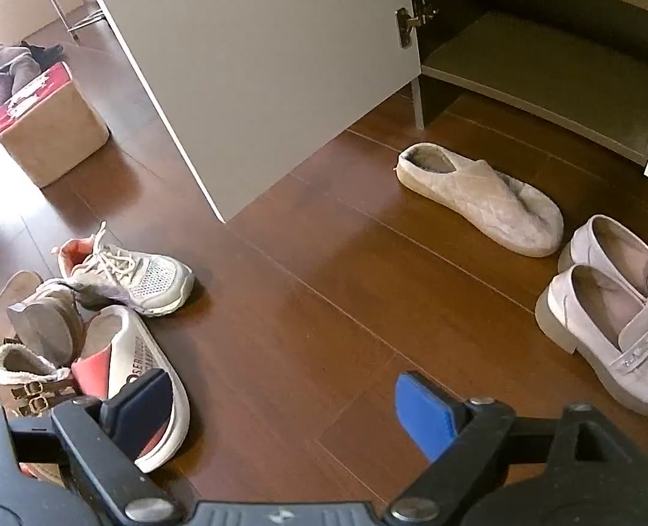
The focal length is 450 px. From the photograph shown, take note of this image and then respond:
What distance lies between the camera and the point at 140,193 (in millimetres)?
824

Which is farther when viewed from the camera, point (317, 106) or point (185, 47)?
point (317, 106)

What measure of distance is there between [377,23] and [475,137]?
0.279 m

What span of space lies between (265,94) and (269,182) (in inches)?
4.77

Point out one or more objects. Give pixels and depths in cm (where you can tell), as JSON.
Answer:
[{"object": "cardboard box", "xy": [51, 132], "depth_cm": 86.9}, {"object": "white lace-up sneaker", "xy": [129, 271]}]

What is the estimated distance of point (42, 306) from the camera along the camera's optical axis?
50.9cm

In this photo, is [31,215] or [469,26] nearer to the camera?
[469,26]

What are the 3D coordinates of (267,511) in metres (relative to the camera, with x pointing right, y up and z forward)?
(-0.008, -0.037, 0.060)

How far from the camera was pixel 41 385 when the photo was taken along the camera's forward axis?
1.429 ft

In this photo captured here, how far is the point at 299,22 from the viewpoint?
0.465m

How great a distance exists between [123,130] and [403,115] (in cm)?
66.6

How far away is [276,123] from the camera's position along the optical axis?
20.65 inches

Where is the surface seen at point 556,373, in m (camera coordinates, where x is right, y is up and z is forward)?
(0.274, -0.126, 0.471)

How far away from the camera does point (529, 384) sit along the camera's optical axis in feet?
1.549

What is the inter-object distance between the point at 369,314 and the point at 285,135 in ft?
0.810

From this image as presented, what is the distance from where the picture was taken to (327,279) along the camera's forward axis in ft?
2.015

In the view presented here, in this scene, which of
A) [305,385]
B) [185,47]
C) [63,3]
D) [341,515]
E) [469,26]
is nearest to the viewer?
[341,515]

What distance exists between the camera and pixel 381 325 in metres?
0.557
